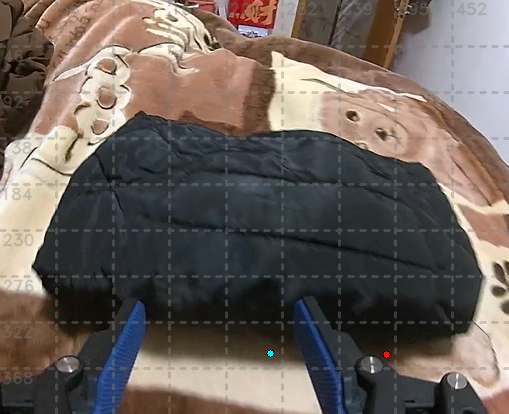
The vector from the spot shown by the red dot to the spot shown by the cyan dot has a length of 140 mm.
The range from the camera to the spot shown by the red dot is 304 mm.
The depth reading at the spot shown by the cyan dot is 288 mm.
